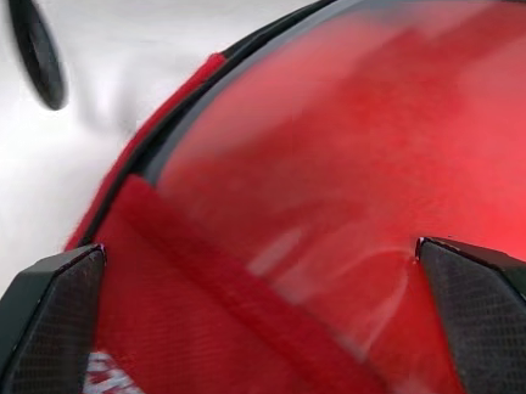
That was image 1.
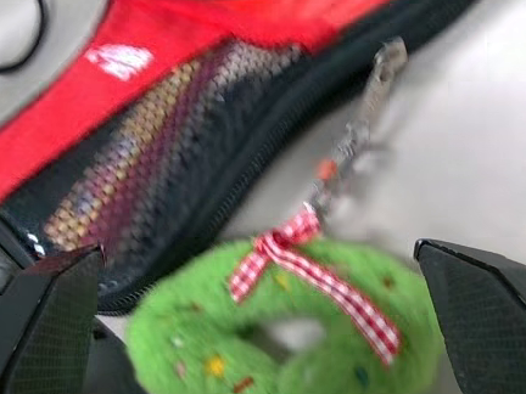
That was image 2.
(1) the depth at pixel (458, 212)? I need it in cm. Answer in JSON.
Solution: {"result_cm": 14.5}
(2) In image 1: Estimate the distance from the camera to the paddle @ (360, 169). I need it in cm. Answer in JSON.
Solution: {"result_cm": 11.7}
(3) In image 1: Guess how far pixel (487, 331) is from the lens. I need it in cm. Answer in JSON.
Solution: {"result_cm": 8.2}
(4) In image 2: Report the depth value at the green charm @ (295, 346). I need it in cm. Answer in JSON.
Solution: {"result_cm": 13.7}
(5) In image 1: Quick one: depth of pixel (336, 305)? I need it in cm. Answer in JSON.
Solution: {"result_cm": 9.9}
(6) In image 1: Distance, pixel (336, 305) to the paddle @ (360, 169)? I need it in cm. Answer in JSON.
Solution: {"result_cm": 3.5}
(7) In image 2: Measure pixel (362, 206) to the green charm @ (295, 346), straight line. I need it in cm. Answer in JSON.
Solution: {"result_cm": 4.7}
